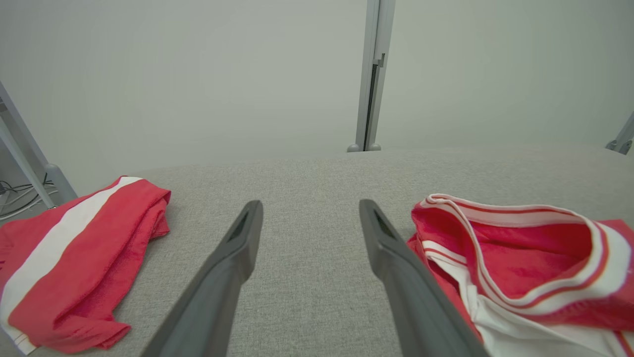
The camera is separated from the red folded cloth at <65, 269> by 20.5 cm.
